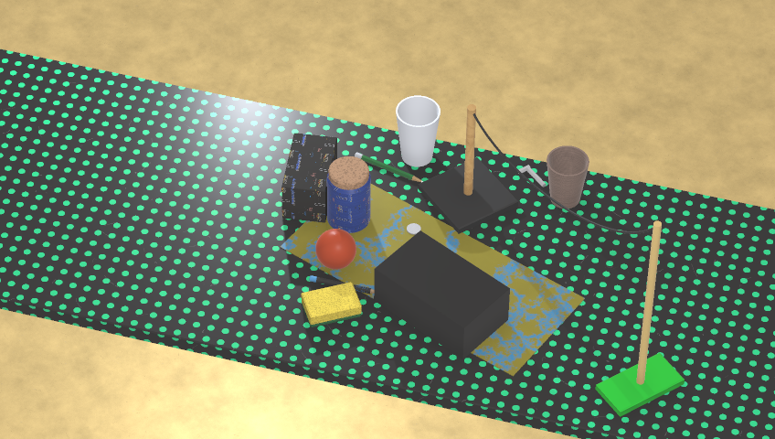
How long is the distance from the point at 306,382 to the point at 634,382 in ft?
3.322

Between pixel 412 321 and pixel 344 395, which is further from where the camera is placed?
pixel 344 395

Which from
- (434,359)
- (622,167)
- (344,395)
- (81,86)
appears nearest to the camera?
(434,359)

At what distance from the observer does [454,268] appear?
486.1cm

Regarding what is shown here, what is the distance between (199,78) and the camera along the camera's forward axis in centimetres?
619.1

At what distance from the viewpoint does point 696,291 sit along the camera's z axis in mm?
4939

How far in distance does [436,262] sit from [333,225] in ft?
0.750

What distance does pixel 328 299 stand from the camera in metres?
4.882

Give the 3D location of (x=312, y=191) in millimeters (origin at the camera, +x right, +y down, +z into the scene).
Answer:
(-124, -46, 4982)

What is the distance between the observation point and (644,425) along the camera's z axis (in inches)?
186.80

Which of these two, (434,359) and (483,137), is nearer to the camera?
(434,359)

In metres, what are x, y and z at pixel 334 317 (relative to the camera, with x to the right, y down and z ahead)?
(-0.084, 0.158, 4.875)

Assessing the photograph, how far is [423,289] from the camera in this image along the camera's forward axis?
483.0 centimetres

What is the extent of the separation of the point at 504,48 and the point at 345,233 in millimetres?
1417

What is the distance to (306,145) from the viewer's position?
16.565ft

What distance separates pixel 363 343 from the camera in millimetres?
4855

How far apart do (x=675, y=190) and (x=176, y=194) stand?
836mm
